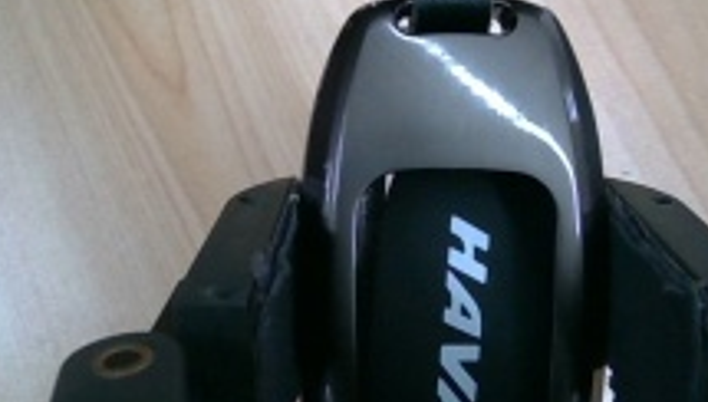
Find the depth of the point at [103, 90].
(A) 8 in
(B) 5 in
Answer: A
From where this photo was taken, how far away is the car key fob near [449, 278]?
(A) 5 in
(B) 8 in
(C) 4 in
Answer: C
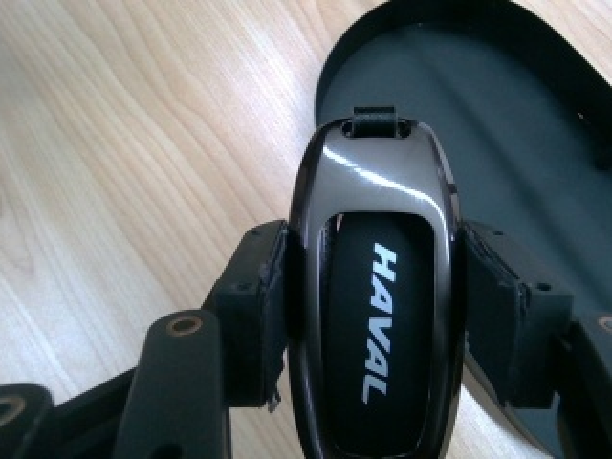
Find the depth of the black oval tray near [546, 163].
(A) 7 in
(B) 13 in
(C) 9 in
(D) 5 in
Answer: C
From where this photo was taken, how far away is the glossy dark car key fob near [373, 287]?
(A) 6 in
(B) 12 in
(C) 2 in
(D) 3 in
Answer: D
